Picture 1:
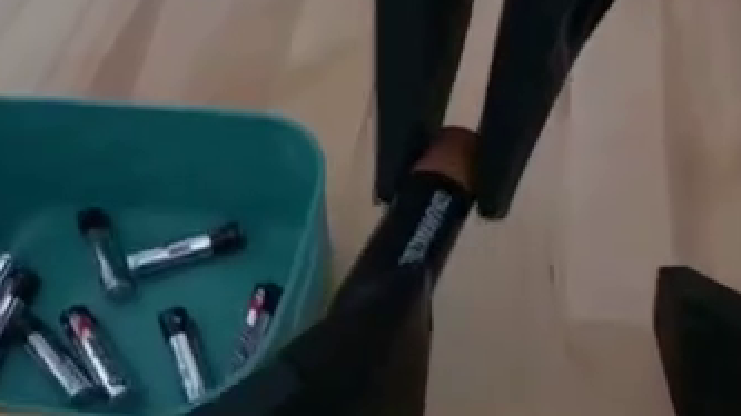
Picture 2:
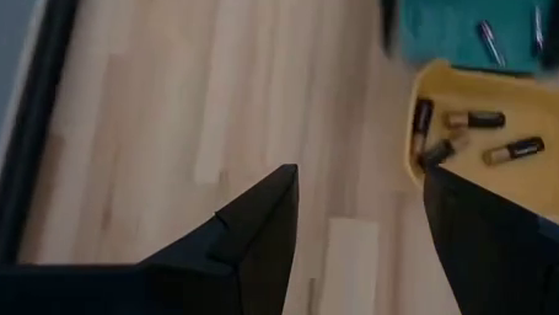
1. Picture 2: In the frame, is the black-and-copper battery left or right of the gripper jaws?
right
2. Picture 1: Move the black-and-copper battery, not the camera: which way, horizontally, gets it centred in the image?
right
